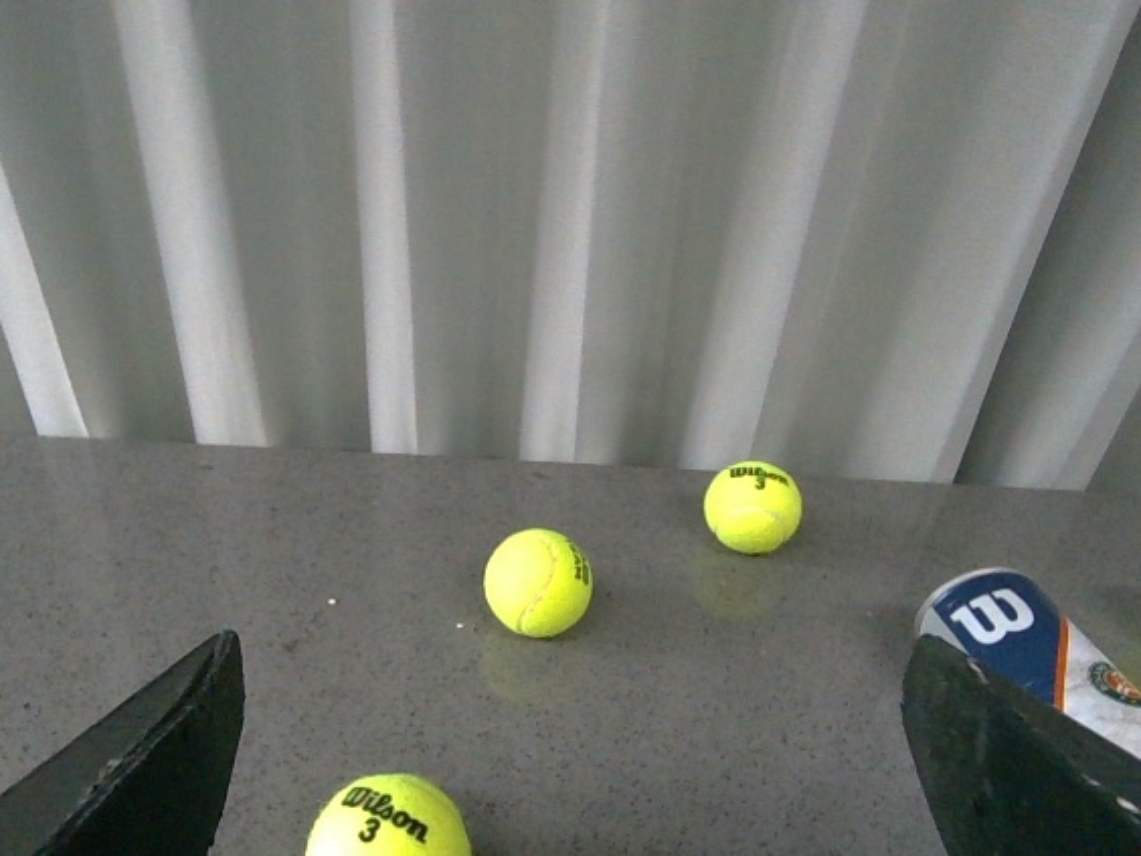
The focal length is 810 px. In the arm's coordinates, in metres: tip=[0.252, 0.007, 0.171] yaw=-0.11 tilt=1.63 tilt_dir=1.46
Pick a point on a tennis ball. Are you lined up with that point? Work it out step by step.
Tennis ball: at (387, 850)
Spot straight below the gripper: below the image
Error right in the image ≈ -0.044 m
Error up in the image ≈ 0.137 m
Image right, in the arm's axes = (cos(yaw), sin(yaw)) = (cos(-0.11), sin(-0.11)) = (0.994, -0.110)
Image up, in the arm's axes = (-sin(yaw), cos(yaw)) = (0.110, 0.994)
Move = error right * image right + error up * image up = -0.044 * (0.994, -0.110) + 0.137 * (0.110, 0.994) = (-0.029, 0.141) m
Goal = tip + move = (0.252, 0.007) + (-0.029, 0.141) = (0.223, 0.148) m
Distance to move = sqrt((-0.029)^2 + 0.141^2) = 0.144 m
Lined up (within 0.02 m)? 0.144 >= 0.02, so no
